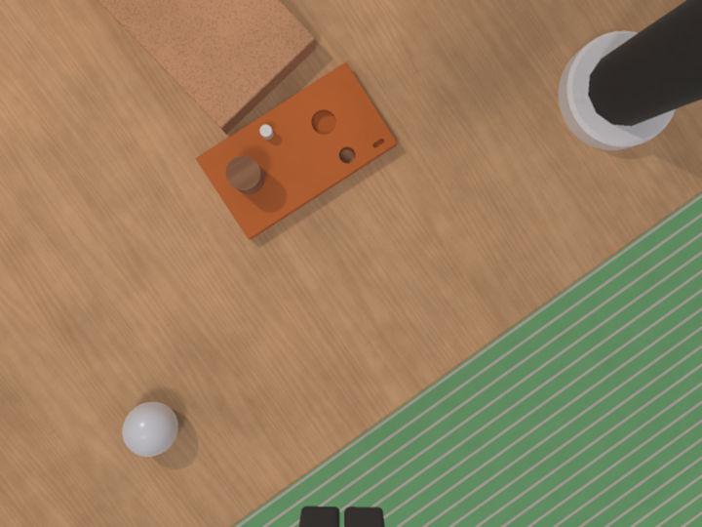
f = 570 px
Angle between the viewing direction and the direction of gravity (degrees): 3
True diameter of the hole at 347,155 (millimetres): 13
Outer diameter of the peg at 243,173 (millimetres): 25
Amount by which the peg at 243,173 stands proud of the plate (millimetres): 30
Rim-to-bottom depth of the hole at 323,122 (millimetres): 8
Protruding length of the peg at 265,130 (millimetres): 12
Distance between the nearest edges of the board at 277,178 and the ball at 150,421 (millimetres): 142
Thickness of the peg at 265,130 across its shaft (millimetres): 9
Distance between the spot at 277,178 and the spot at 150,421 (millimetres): 204
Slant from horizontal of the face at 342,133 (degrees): 0
